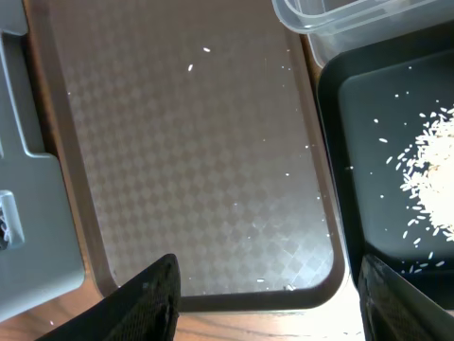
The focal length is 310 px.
you're the gripper. is the shallow black rectangular plastic tray at <402, 77> less than 9.3cm from your fingertips? True or false? Answer: false
